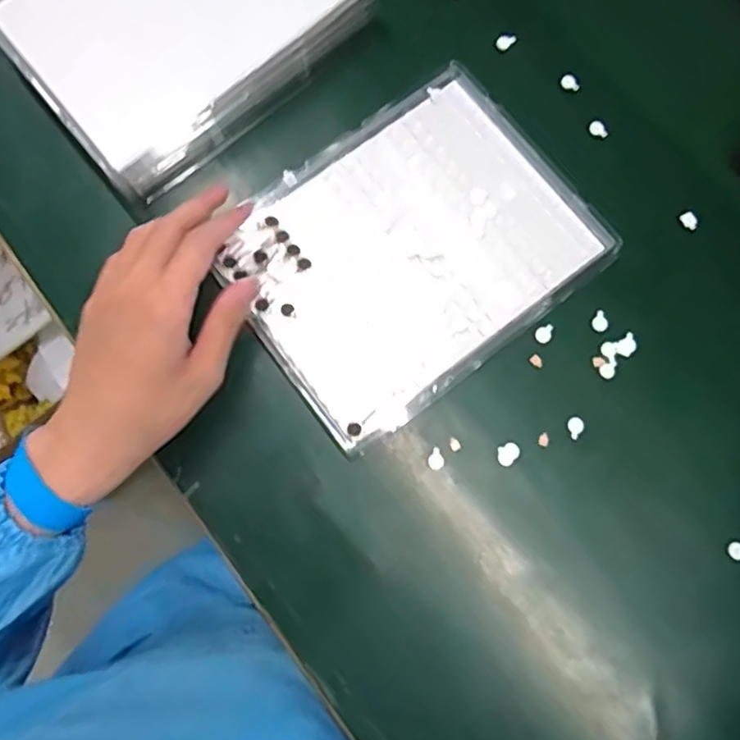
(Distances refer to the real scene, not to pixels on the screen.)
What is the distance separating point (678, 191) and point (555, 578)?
26.1 centimetres

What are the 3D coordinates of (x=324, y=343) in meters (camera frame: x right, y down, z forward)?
(-0.028, -0.017, 0.401)

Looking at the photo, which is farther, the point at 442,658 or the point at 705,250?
the point at 705,250

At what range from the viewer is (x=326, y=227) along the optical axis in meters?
0.411

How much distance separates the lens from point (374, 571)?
0.384 metres

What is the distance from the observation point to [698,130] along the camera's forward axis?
43.5cm

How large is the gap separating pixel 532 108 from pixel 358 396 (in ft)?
0.757

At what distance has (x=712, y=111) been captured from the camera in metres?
0.438

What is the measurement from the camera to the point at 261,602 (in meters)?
0.385

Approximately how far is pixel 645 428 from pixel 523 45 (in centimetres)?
27.5

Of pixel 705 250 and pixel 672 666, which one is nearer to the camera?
pixel 672 666

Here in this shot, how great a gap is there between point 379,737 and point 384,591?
7.4 cm

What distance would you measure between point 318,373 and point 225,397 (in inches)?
2.40

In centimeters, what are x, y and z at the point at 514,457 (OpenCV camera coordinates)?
(8.7, 5.2, 39.4)

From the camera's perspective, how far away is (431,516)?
0.387 metres

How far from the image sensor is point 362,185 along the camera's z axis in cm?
41.9

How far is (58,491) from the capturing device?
33.3 centimetres

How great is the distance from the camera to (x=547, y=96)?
43.9 centimetres

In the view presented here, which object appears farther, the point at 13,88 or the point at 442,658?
the point at 13,88

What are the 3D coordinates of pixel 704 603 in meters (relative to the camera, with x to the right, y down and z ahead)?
(0.191, 0.133, 0.379)

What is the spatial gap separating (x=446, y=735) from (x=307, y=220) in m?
0.308
